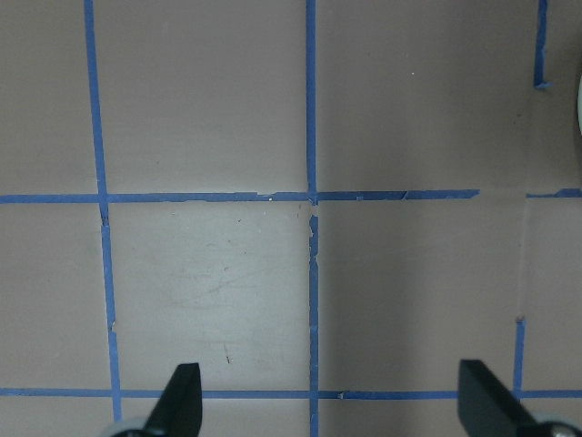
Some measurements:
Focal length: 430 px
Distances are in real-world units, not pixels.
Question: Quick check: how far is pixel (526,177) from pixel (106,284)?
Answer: 48.8 centimeters

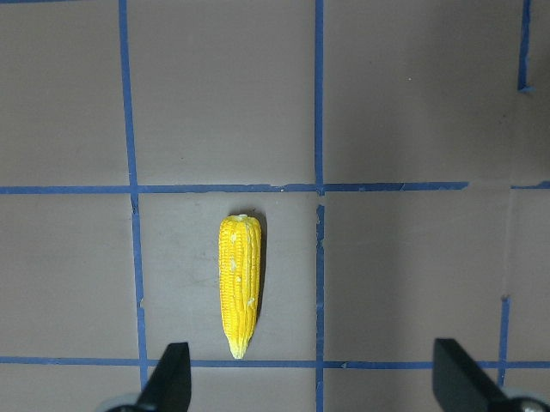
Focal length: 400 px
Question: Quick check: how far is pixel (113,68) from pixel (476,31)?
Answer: 43.4 centimeters

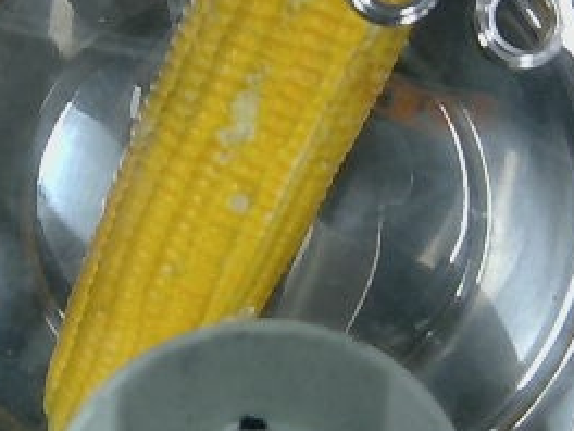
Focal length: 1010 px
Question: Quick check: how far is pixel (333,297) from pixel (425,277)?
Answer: 2.8 centimeters

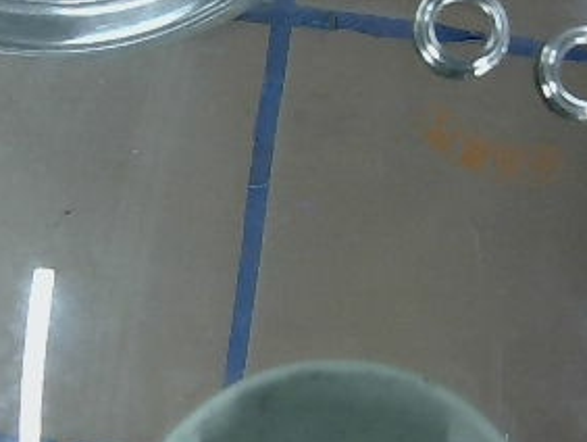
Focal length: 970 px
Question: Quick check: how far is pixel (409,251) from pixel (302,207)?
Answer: 5.7 centimeters

